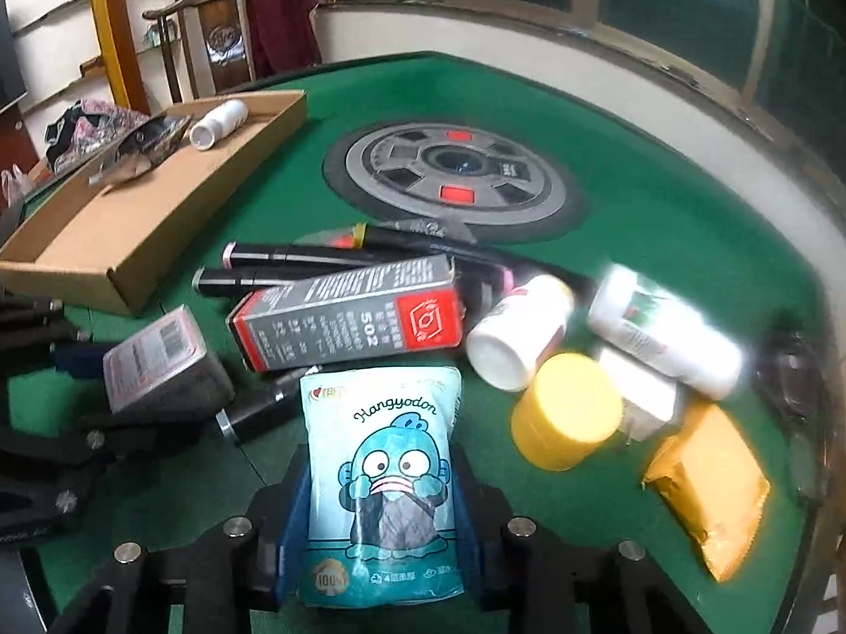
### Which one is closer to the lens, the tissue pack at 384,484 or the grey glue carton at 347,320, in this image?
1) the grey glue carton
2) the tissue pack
2)

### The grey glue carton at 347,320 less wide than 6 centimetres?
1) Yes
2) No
1)

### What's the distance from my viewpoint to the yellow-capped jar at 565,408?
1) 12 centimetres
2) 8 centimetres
1)

